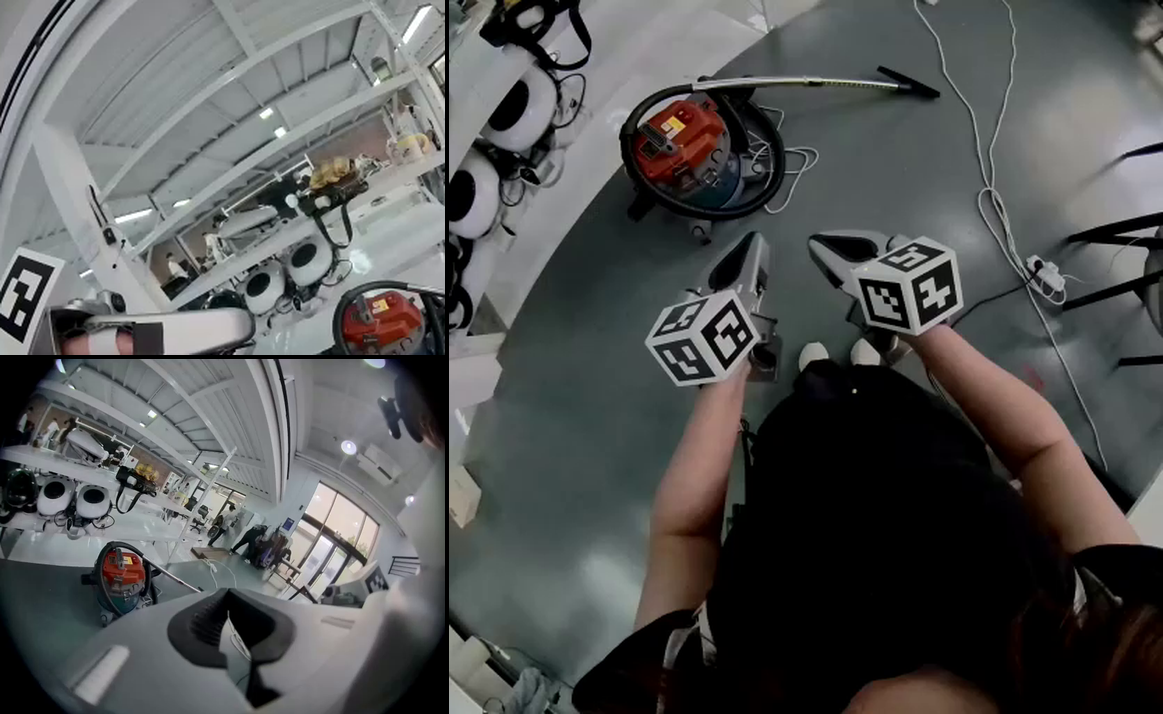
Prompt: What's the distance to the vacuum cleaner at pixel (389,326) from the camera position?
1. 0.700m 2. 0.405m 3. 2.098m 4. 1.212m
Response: 2. 0.405m

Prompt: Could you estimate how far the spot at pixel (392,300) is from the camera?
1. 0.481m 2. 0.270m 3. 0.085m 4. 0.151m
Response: 1. 0.481m

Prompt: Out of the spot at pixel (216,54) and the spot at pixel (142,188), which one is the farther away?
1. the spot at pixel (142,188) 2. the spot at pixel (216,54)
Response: 2. the spot at pixel (216,54)

